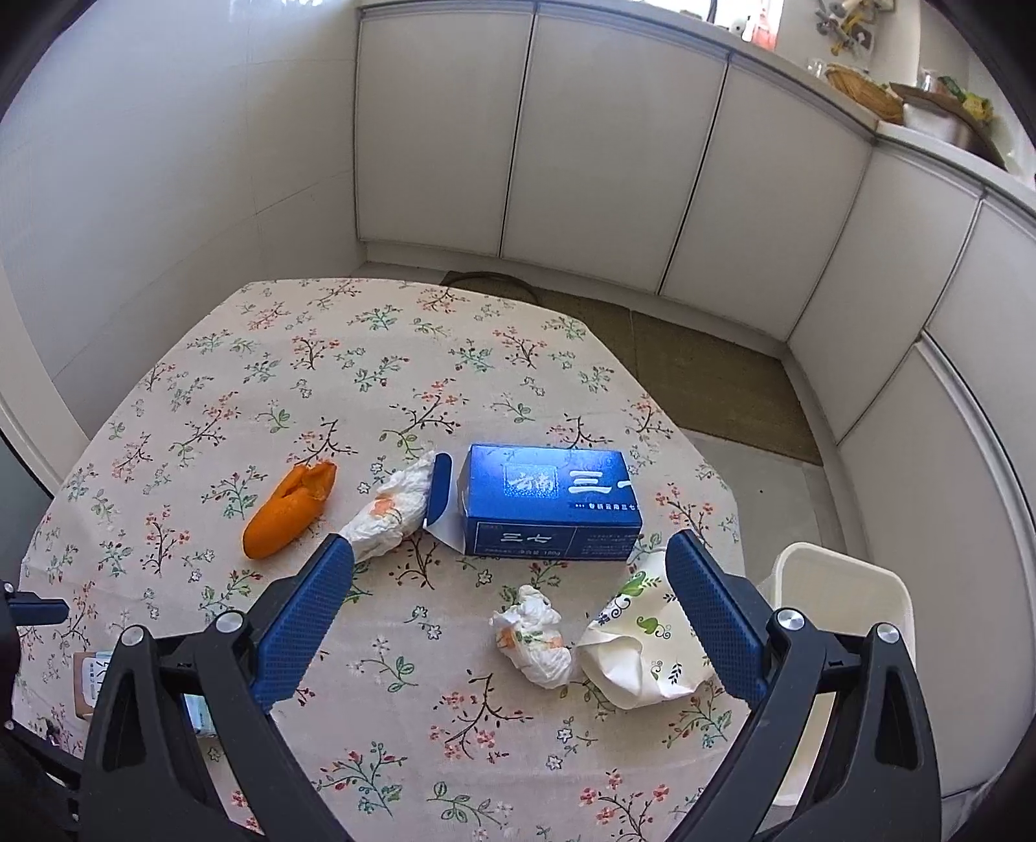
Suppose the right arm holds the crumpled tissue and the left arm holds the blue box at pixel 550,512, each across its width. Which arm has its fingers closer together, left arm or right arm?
right arm
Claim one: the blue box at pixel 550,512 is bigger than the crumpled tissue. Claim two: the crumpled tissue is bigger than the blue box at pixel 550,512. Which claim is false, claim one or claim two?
claim two
